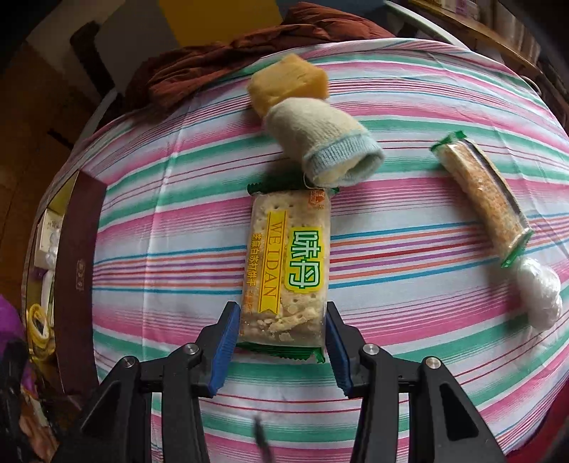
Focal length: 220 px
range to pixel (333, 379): 4.5 inches.
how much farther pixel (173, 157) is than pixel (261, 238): 3.0 inches.
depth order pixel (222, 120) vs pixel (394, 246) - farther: Pixel (222, 120).
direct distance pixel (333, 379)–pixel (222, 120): 10.1 inches.
